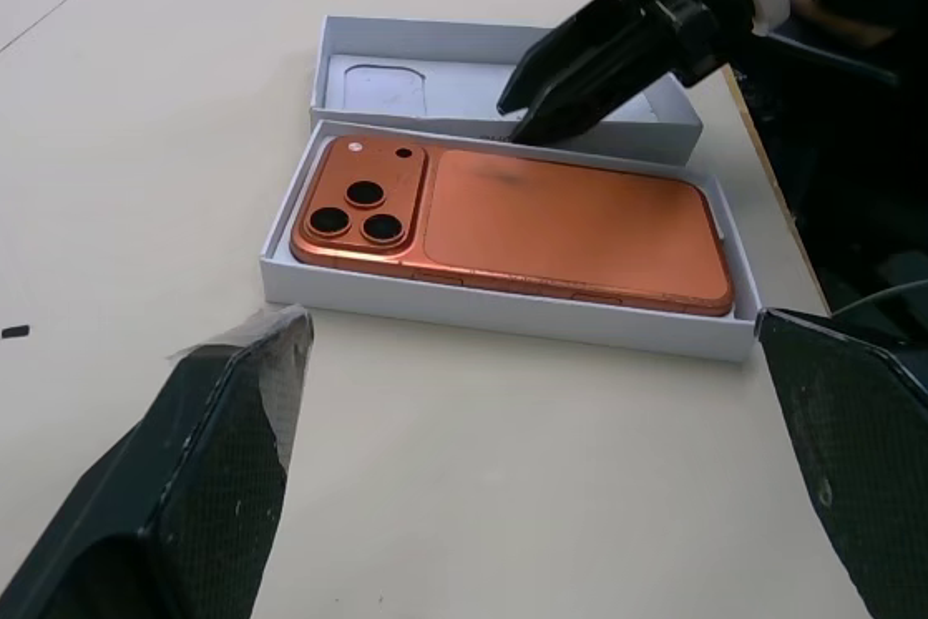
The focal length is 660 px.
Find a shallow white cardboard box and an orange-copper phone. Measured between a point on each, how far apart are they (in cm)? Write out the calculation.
Shallow white cardboard box: pixel (291, 281), depth: about 22.1 cm
Orange-copper phone: pixel (394, 206), depth: about 24.3 cm
Gap across the image: about 4.2 cm
Depth gap = 24.3 - 22.1 = 2.2 cm
Distance = sqrt(gap across the image^2 + depth gap^2) = sqrt(4.2^2 + 2.2^2) = 4.7 cm
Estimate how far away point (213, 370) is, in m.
0.072
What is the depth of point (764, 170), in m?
0.320
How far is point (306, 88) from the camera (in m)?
0.326
